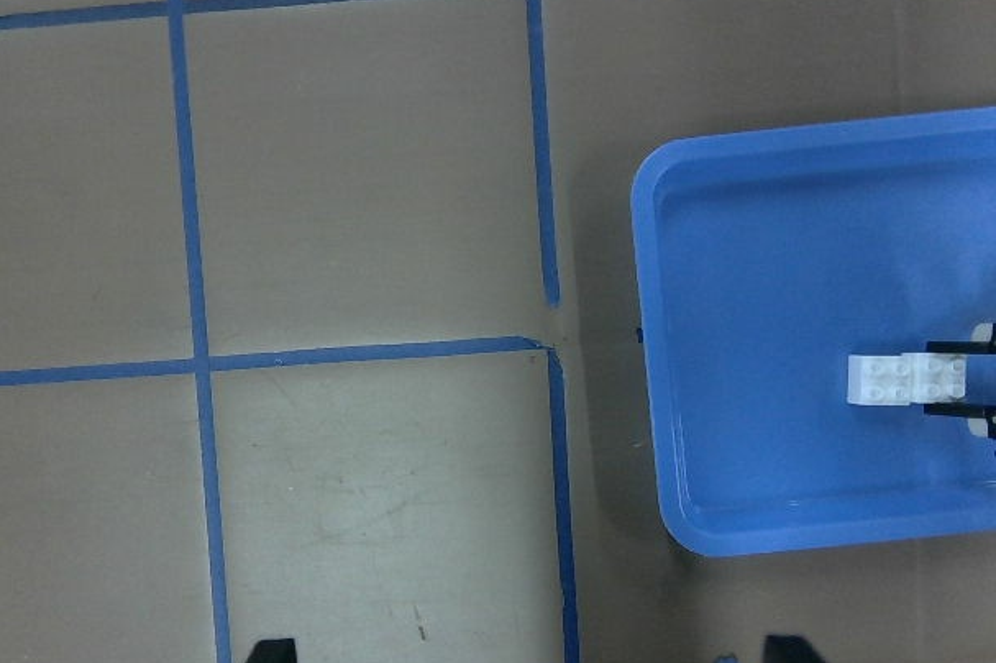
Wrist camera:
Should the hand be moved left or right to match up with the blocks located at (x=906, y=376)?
right
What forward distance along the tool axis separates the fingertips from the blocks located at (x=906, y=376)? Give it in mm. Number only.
331
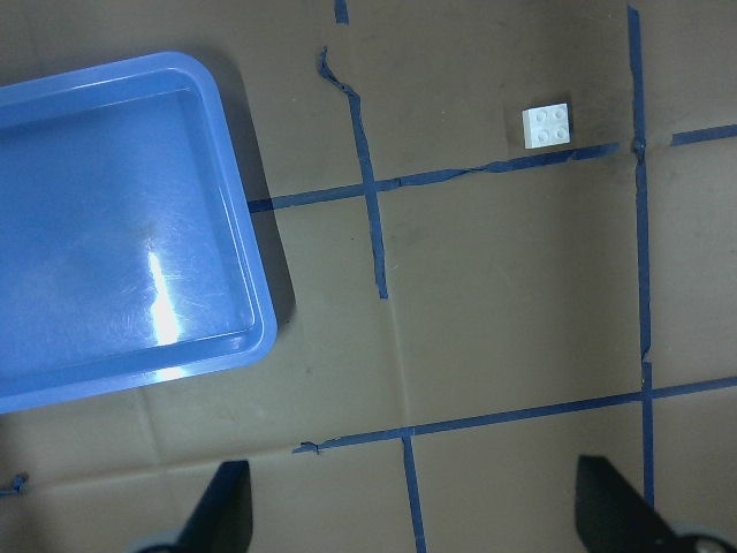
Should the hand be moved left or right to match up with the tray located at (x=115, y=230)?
left
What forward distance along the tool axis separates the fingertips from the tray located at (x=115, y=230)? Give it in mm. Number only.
320
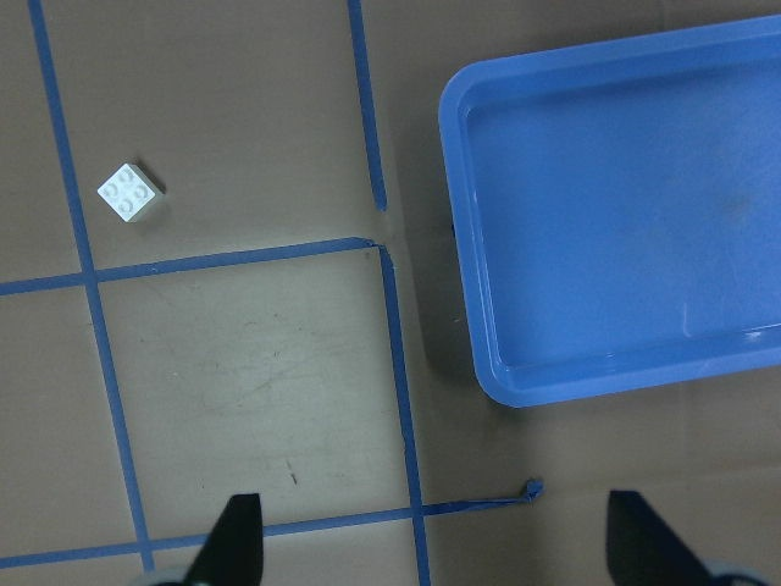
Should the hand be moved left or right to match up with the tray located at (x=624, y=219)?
right
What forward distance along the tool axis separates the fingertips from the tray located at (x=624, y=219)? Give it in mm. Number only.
310
